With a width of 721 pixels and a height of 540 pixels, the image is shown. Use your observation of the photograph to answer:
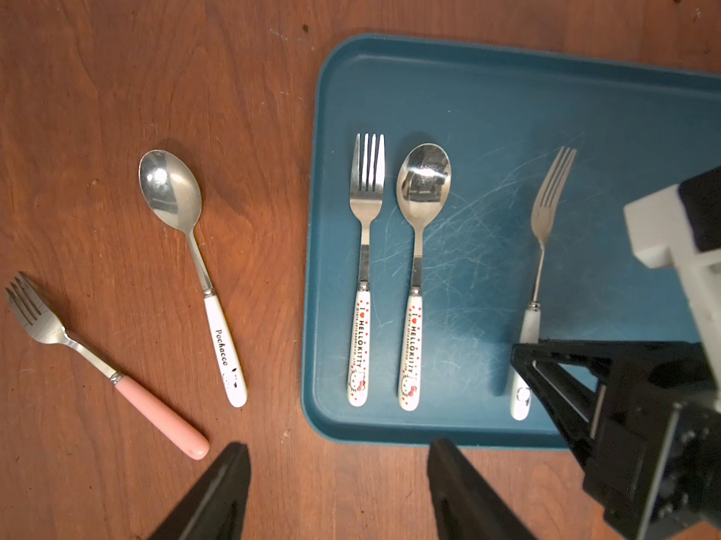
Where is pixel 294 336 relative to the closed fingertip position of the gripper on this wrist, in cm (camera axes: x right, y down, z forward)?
(-4.5, -0.4, 13.1)

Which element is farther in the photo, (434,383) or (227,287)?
(434,383)

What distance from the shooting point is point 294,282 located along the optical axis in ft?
0.723

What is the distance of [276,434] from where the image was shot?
23.2 cm

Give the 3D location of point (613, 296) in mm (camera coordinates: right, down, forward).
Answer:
(197, 19, 247)

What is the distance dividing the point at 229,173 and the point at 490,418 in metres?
0.265

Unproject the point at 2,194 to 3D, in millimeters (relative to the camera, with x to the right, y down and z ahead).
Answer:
(-242, -48, 191)

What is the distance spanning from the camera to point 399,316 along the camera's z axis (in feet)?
0.751

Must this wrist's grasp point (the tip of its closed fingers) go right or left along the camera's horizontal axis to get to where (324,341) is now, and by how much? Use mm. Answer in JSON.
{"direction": "left", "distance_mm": 22}

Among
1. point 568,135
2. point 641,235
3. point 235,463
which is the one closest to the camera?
point 235,463

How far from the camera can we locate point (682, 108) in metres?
0.236

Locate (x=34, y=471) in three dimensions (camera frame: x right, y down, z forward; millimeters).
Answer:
(-249, 144, 215)

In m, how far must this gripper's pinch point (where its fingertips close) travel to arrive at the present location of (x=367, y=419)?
0.153

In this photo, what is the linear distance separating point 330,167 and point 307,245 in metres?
0.055

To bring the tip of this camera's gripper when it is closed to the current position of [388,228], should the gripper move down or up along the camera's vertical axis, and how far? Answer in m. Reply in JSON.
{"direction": "up", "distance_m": 0.079}

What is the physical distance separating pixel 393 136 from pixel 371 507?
274 millimetres

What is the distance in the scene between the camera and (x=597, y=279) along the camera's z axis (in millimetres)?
244

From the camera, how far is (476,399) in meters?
0.244

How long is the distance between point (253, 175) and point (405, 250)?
0.391 feet

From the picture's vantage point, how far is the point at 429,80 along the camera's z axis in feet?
0.697

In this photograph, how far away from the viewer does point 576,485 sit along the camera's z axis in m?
0.273

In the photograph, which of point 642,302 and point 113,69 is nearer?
point 113,69

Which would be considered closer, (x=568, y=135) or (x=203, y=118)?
(x=203, y=118)

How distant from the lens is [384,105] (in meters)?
0.211

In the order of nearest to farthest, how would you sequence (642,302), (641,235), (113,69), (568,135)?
(641,235), (113,69), (568,135), (642,302)

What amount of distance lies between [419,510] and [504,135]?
285mm

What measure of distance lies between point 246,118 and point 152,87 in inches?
2.49
